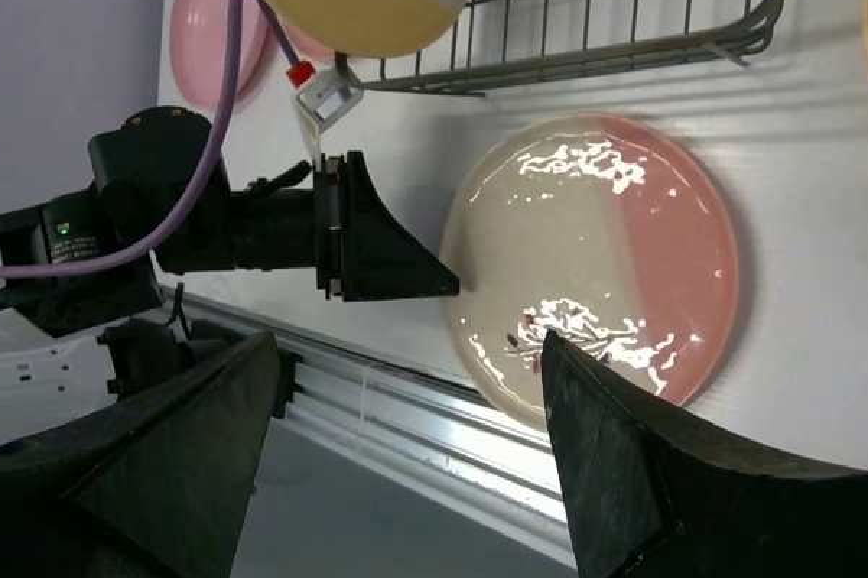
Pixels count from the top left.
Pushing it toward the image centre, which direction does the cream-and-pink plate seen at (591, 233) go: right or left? Left.
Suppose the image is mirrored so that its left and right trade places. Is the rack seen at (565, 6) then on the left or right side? Left.
